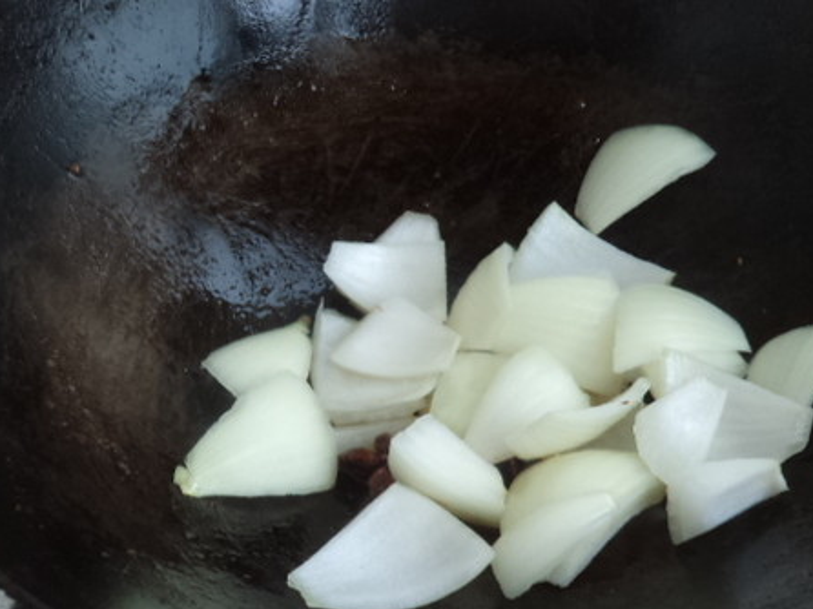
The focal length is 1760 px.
How far off is the chopped onion at (392,557) from whoever took this picture? Tell me briefly.
=> 48.3 cm from the camera.
